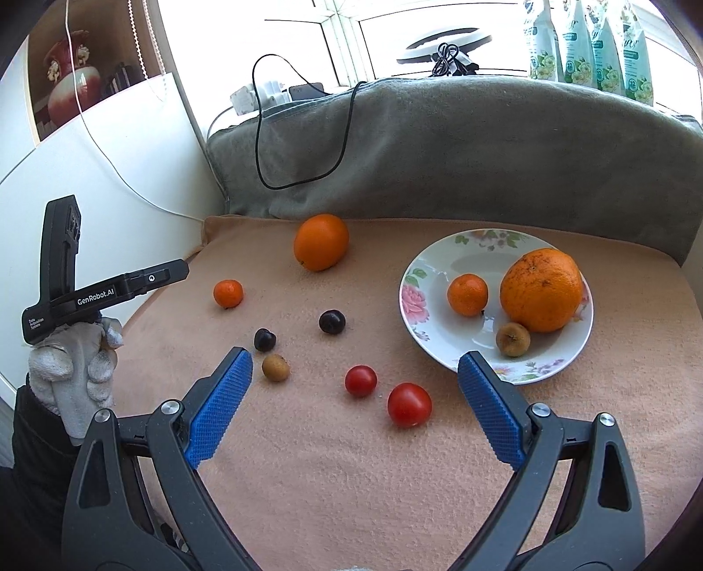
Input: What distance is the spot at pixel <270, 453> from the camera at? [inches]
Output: 6.8 inches.
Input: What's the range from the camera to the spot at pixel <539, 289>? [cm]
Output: 16.3 centimeters.
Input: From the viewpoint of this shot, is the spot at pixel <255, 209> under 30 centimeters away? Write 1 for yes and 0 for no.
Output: 0
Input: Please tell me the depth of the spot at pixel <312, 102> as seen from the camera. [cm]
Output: 30.0 centimeters.
